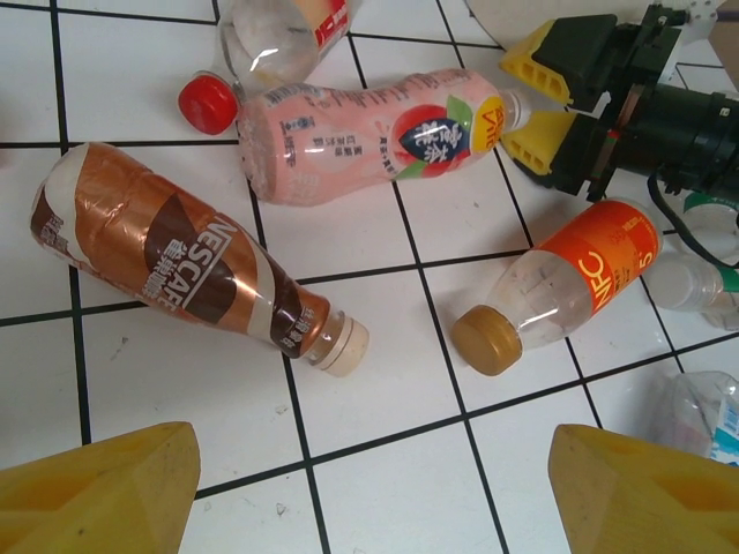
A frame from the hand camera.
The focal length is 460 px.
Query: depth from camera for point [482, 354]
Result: 269 mm.
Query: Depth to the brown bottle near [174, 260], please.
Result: 199 mm.
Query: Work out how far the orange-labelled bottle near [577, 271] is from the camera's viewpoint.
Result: 275 mm.
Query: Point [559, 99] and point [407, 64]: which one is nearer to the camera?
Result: Point [559, 99].
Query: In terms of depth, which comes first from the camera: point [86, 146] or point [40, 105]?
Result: Point [86, 146].
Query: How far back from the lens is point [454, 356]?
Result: 291 mm.
